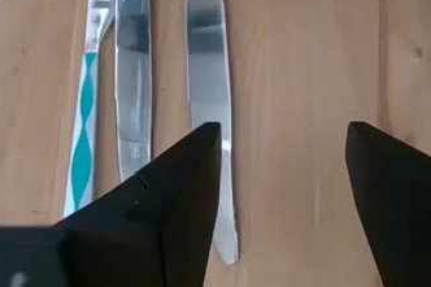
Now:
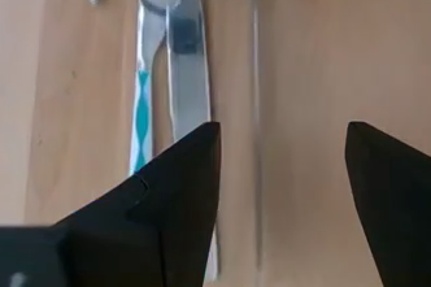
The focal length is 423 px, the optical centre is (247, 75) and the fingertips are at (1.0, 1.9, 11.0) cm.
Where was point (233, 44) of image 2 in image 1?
[175, 31]
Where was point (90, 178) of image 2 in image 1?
[34, 154]
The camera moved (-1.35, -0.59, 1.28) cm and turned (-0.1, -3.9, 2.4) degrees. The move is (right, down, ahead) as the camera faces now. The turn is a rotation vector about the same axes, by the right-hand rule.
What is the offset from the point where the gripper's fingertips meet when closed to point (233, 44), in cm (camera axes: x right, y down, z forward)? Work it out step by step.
Match in image 1: (175, 31)
Lens distortion: small
Corrected for the turn = (175, 31) rotated by (0.1, 3.9, -2.4) degrees = (203, 33)
Shift in x = 203 − 233 = -30 px
Pixels from centre = 203 − 247 = -44 px
Depth = (focal length × move right − pixels from centre × move ahead) / shift = (423 × (-1.35) − (-44) × 1.28) / (-30) = (-571.05 − (-56.32)) / (-30) = -514.73 / (-30) = 17.2 cm
Right of the camera = (x − centre x) × depth / focal length = (233 − 247) × 17.2 / 423 = -0.6 cm
Down from the camera = (y − centre y) × depth / focal length = (44 − 75) × 17.2 / 423 = -1.3 cm
Offset = (right, down, depth) − fingertips = (-0.6, -1.3, 17.2) − (1.0, 1.9, 11.0) = (-1.6, -3.2, 6.2) cm
Between the fingers? no
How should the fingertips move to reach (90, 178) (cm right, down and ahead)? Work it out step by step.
Match in image 1: (34, 154)
Lens distortion: small
Corrected for the turn = (34, 154) rotated by (0.1, 3.9, -2.4) degrees = (72, 159)
Shift in y = 159 − 178 = -19 px
Pixels from centre = 159 − 75 = 84 px
Depth = (focal length × move down − pixels from centre × move ahead) / shift = (423 × (-0.59) − 84 × 1.28) / (-19) = (-249.57 − 107.52) / (-19) = -357.09 / (-19) = 18.8 cm
Right of the camera = (x − centre x) × depth / focal length = (90 − 247) × 18.8 / 423 = -7.0 cm
Down from the camera = (y − centre y) × depth / focal length = (178 − 75) × 18.8 / 423 = 4.6 cm
Offset = (right, down, depth) − fingertips = (-7.0, 4.6, 18.8) − (1.0, 1.9, 11.0) = (-8.0, 2.7, 7.8) cm
Between the fingers? no
